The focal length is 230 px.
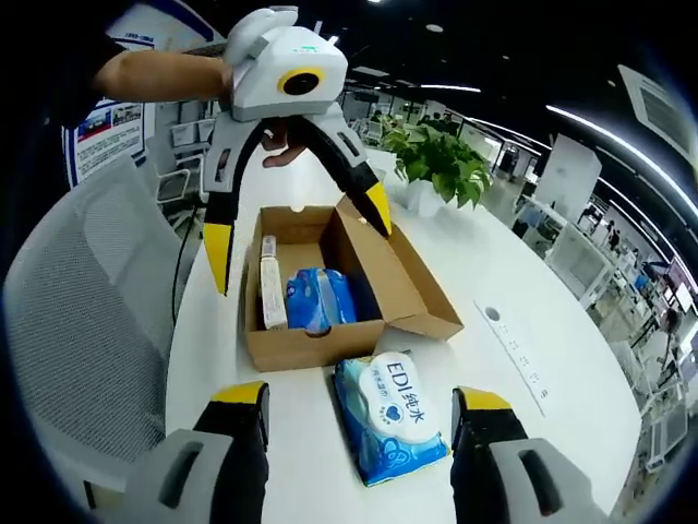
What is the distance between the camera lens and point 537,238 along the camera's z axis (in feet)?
10.299

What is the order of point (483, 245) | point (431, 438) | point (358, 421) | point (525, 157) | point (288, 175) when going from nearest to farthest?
point (431, 438), point (358, 421), point (483, 245), point (288, 175), point (525, 157)

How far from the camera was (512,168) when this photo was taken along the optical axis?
4480 mm

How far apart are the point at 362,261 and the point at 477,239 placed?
0.561 meters

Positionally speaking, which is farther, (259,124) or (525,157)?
(525,157)

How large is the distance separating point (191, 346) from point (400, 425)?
0.962 ft

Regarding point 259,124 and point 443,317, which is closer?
point 259,124

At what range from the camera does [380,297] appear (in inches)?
11.47

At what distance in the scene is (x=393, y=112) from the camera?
5.268 metres

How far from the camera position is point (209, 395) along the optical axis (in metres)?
0.216

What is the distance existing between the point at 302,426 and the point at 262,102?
31.0 cm

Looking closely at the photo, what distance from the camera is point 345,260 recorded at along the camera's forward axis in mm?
381

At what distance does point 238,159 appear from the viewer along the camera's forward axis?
12.7 cm

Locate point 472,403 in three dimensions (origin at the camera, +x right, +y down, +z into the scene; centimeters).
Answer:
(4.8, 5.3, 8.0)

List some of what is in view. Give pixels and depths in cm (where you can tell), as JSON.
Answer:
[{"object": "blue-and-white EDI wipes pack", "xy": [390, 425], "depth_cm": 18.4}, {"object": "potted plant", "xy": [437, 158], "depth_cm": 58.1}, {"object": "blue soft pack", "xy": [319, 297], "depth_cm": 29.1}, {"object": "open brown shoe box", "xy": [293, 347], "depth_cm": 24.0}, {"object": "grey mesh chair", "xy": [88, 328]}, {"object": "flush socket strip", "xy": [513, 338], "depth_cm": 39.5}]

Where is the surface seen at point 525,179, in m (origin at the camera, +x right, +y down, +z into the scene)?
(4.083, -2.488, 4.228)

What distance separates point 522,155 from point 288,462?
21.725ft

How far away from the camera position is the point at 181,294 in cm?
32.1
